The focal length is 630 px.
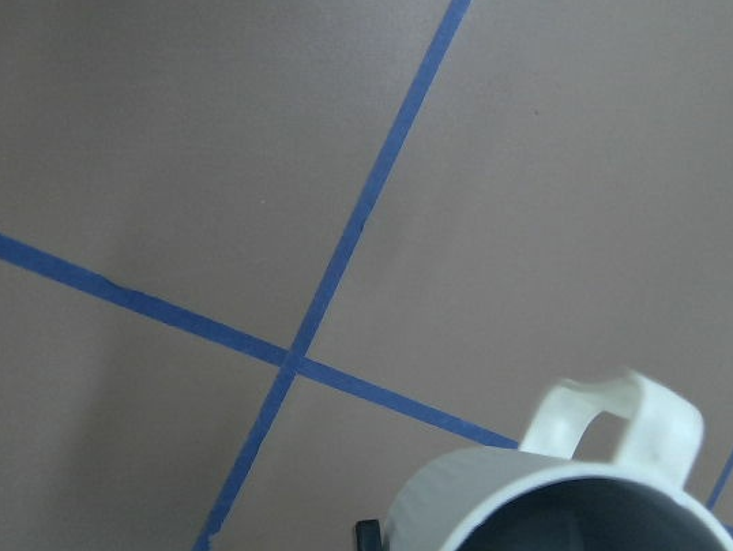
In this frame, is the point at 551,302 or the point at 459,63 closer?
the point at 459,63

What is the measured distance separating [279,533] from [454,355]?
14.2 centimetres

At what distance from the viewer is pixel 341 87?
1.039ft

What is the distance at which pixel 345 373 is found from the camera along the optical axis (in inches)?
13.64

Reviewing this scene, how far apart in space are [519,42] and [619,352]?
21.6 cm

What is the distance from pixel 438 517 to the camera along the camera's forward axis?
164 mm

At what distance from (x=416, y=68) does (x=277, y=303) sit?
0.141 meters

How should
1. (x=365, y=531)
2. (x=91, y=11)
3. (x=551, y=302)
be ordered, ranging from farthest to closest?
(x=551, y=302) > (x=91, y=11) > (x=365, y=531)

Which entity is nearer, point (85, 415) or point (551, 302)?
point (85, 415)

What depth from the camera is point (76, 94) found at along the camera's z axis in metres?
0.269

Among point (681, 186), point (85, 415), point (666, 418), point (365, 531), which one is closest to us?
point (365, 531)

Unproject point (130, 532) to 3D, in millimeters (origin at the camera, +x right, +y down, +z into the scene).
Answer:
(-118, 128, 313)

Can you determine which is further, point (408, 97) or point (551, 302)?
point (551, 302)

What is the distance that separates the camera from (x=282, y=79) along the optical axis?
304mm

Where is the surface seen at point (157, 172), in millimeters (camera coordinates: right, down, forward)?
(-94, -46, 288)

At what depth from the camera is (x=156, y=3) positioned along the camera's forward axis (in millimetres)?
275

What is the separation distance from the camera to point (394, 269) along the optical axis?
1.142 ft

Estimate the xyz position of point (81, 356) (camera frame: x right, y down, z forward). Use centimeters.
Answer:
(-13.0, 3.7, 28.8)

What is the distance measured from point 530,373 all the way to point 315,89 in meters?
0.221

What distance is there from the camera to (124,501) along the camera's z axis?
309mm

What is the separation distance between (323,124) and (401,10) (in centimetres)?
7.0

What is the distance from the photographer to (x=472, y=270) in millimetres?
369

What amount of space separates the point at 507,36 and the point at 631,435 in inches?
9.76
